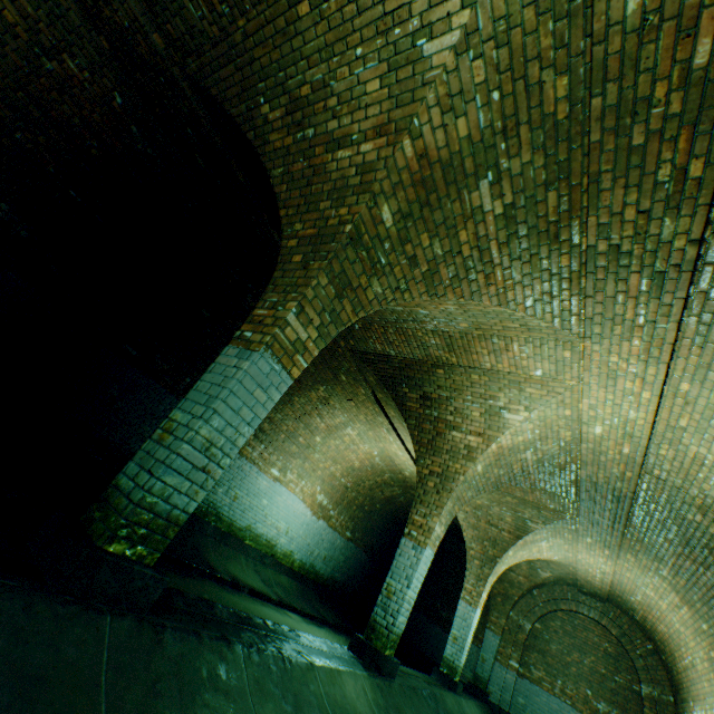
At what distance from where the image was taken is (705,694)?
24.7 ft

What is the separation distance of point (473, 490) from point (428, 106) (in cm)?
628

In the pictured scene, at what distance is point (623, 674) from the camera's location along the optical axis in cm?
1098

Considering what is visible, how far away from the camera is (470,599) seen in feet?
31.0

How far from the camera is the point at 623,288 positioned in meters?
3.56

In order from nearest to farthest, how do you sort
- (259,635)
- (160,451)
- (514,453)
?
(160,451) < (259,635) < (514,453)

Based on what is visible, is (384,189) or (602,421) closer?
(384,189)

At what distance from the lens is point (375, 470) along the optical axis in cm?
1217

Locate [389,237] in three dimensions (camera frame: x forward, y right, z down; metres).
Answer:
(3.39, 0.31, -1.14)

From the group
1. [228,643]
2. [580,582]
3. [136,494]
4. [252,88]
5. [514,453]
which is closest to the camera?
[136,494]

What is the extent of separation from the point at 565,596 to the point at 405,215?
48.6 ft

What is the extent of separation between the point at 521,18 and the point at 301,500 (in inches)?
437

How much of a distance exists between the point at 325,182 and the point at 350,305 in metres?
1.22

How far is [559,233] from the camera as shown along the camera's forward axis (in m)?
3.53

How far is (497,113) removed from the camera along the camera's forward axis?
289 centimetres

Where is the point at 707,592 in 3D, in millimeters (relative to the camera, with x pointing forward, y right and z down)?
(6340, 6231, 4190)

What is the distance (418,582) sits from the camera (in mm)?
6043

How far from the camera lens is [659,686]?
404 inches

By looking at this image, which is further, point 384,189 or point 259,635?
point 259,635

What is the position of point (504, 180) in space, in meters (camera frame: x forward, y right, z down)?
(3.24, 1.34, -1.61)

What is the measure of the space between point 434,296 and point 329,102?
2.14m

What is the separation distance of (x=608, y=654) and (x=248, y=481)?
12.7 meters

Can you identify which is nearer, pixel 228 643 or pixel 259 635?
pixel 228 643
